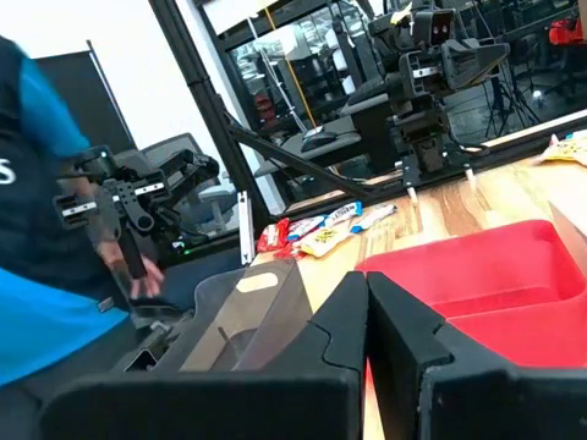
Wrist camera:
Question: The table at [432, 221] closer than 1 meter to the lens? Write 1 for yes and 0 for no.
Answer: 1

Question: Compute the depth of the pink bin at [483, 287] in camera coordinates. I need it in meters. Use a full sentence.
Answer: The camera is separated from the pink bin at [483, 287] by 0.373 meters.

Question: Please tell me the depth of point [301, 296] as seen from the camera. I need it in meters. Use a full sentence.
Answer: Point [301, 296] has a depth from the camera of 0.432 meters.

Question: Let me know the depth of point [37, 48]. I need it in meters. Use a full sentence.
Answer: The camera is separated from point [37, 48] by 2.195 meters.

